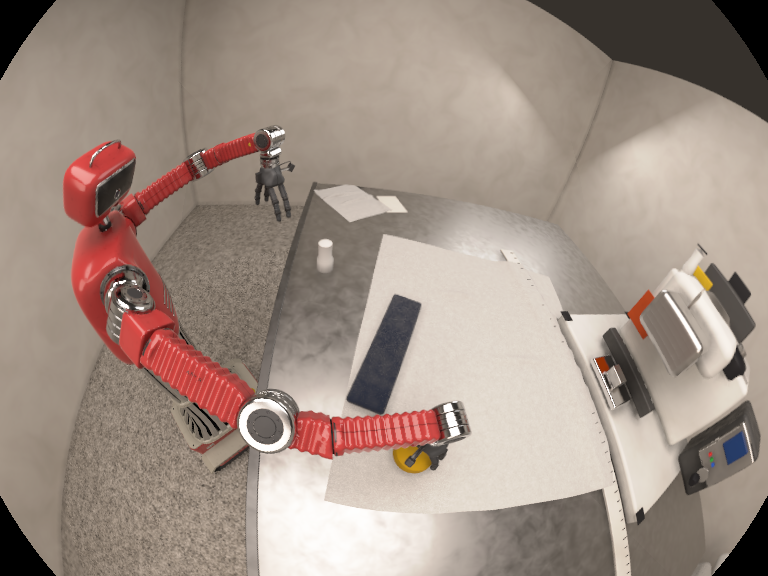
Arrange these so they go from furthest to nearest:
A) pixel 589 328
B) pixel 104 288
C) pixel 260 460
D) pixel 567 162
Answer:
pixel 567 162
pixel 589 328
pixel 260 460
pixel 104 288

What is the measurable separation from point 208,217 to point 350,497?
123.48 inches

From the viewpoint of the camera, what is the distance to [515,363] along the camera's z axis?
0.904 m

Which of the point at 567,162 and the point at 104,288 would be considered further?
the point at 567,162

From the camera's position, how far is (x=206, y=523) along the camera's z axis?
74.6 cm

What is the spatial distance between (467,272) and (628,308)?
91.39 inches

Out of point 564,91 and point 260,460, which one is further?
point 564,91

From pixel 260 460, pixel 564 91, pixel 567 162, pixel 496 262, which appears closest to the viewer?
pixel 260 460

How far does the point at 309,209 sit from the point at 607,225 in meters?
3.163

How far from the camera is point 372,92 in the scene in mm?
2090

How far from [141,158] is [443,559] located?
3.193 metres

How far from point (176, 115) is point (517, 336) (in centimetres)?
353.4

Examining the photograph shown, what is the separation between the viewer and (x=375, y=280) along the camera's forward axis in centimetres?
110.4

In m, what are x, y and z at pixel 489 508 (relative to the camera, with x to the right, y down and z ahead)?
(0.302, 0.631, 0.522)

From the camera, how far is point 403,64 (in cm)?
188.8

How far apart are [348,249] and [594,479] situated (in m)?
1.448

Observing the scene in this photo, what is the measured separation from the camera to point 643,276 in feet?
5.774

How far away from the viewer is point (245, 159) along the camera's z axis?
242.0 centimetres

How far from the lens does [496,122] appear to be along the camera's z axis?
2.334 meters

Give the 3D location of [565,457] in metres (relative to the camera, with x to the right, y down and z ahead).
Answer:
(0.641, 0.599, 0.635)

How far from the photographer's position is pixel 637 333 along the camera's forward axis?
90.1 centimetres

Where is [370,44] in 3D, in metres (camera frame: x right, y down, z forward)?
(-0.127, -2.284, 1.716)

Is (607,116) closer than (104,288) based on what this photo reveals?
No
